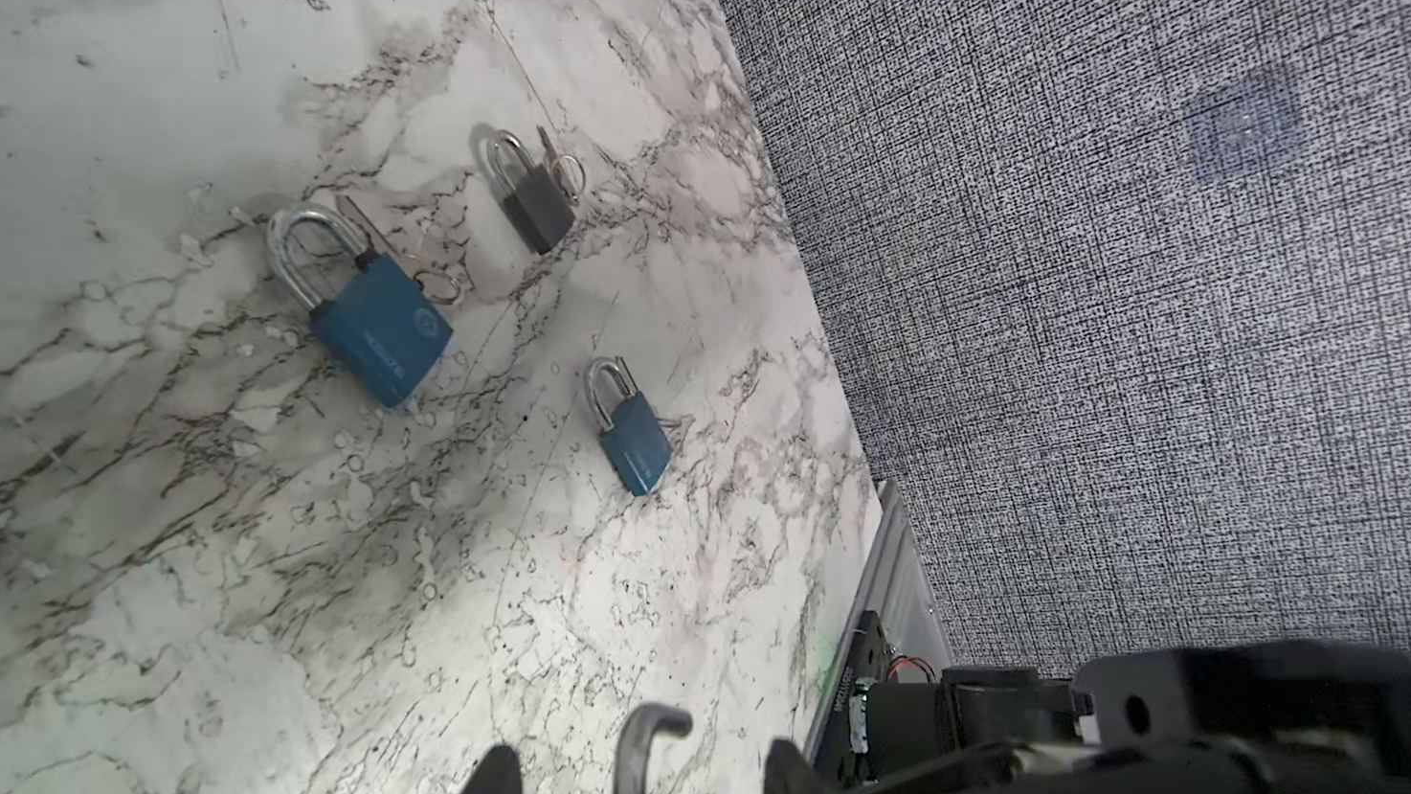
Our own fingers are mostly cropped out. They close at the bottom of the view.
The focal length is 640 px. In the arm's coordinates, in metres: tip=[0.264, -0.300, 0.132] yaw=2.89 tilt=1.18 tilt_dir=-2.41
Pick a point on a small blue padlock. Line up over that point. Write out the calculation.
Small blue padlock: pixel (632, 438)
Where the gripper would land: (236, 756)
Offset right in the image ≈ 0.145 m
Offset up in the image ≈ 0.121 m
Image right, in the arm's axes = (cos(yaw), sin(yaw)) = (cos(2.89), sin(2.89)) = (-0.969, 0.249)
Image up, in the arm's axes = (-sin(yaw), cos(yaw)) = (-0.249, -0.969)
Move = offset right * image right + offset up * image up = 0.145 * (-0.969, 0.249) + 0.121 * (-0.249, -0.969) = (-0.171, -0.081) m
Goal = tip + move = (0.264, -0.300) + (-0.171, -0.081) = (0.093, -0.381) m
Distance to move = sqrt((-0.171)^2 + (-0.081)^2) = 0.189 m
Lined up before moving (within 0.02 m)? 0.189 >= 0.02, so no
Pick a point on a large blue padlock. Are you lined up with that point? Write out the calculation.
Large blue padlock: pixel (378, 330)
Where the gripper would land: (236, 756)
Offset right in the image ≈ 0.010 m
Offset up in the image ≈ 0.113 m
Image right, in the arm's axes = (cos(yaw), sin(yaw)) = (cos(2.89), sin(2.89)) = (-0.969, 0.249)
Image up, in the arm's axes = (-sin(yaw), cos(yaw)) = (-0.249, -0.969)
Move = offset right * image right + offset up * image up = 0.010 * (-0.969, 0.249) + 0.113 * (-0.249, -0.969) = (-0.038, -0.107) m
Goal = tip + move = (0.264, -0.300) + (-0.038, -0.107) = (0.226, -0.407) m
Distance to move = sqrt((-0.038)^2 + (-0.107)^2) = 0.114 m
Lined up (within 0.02 m)? 0.114 >= 0.02, so no
